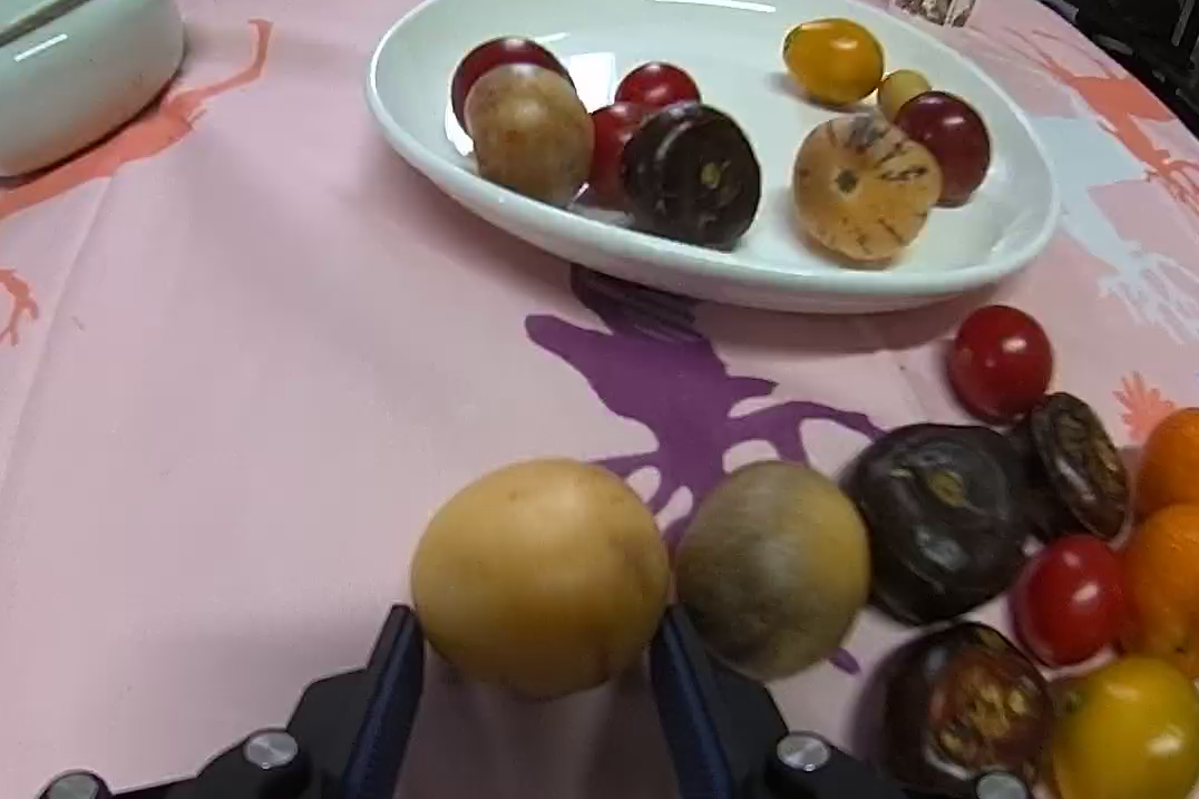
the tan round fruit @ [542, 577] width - 0.04 metres.
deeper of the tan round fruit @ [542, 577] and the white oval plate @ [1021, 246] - The white oval plate.
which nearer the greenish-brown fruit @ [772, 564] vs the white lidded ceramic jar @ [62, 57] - The greenish-brown fruit.
